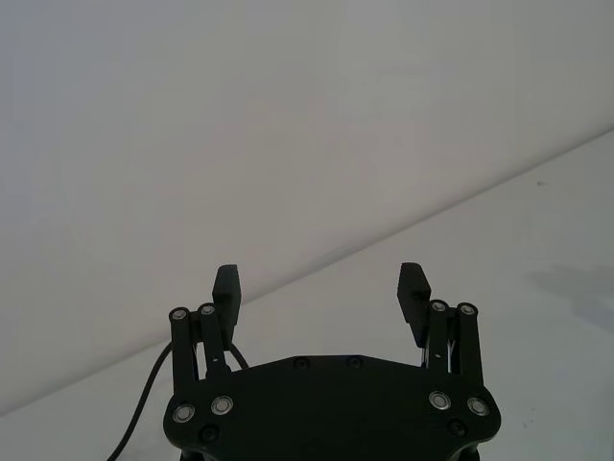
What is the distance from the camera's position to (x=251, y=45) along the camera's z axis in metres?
0.314

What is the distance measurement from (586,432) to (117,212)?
1.255ft

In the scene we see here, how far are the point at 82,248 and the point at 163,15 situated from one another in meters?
0.201

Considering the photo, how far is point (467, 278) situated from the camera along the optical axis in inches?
14.83

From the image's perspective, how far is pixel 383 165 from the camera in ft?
1.473

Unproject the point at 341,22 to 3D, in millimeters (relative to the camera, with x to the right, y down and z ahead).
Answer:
(33, -199, 357)

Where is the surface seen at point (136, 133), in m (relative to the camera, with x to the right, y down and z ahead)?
(-0.135, -0.079, 0.300)

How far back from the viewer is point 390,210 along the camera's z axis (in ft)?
1.571

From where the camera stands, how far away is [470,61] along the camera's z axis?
0.460m

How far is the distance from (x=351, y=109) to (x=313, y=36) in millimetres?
84

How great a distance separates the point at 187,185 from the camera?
1.114 feet

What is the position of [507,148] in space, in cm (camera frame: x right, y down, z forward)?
(30.0, -12.5, 55.9)

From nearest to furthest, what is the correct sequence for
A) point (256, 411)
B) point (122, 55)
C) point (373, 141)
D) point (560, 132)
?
point (256, 411) < point (122, 55) < point (373, 141) < point (560, 132)

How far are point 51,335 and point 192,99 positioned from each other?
25.6 cm

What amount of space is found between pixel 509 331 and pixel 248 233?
0.846 ft

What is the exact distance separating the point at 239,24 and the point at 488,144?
398mm

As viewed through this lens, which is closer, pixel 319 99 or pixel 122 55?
pixel 122 55

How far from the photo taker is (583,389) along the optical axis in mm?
265

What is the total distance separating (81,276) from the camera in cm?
33.7

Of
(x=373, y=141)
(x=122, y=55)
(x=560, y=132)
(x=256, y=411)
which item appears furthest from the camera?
(x=560, y=132)

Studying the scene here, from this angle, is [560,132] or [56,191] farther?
[560,132]

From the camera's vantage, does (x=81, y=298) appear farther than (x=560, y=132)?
No

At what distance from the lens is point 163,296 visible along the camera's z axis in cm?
38.3
